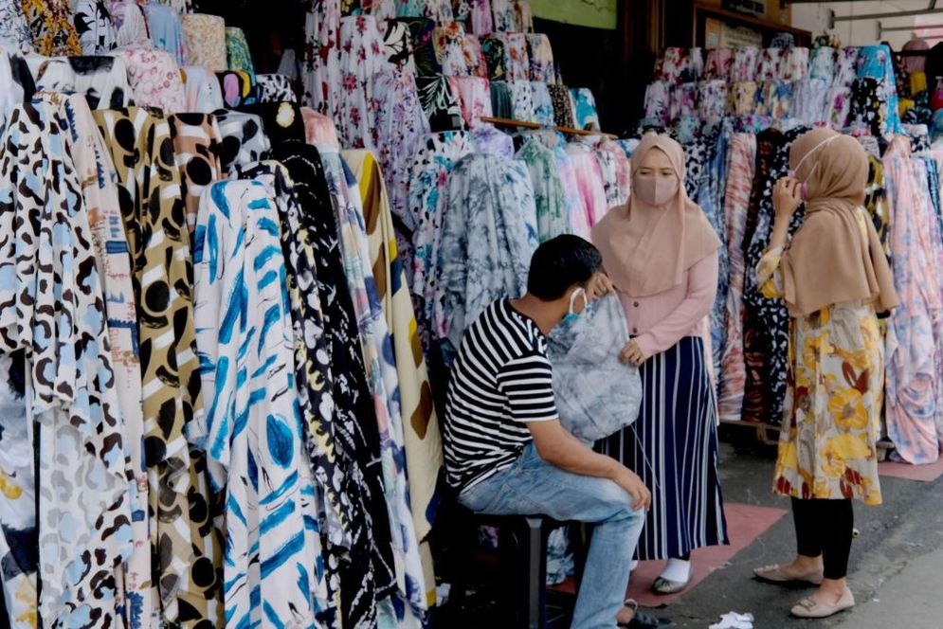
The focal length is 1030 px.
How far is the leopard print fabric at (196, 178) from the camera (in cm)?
256.6
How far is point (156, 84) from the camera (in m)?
2.72
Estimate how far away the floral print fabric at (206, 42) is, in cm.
378.1
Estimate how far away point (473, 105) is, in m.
4.51
